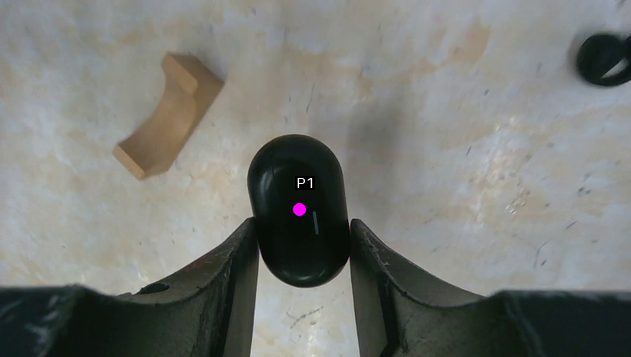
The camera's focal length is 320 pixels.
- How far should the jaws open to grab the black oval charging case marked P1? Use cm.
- 3.7 cm
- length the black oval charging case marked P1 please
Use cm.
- 6.5 cm
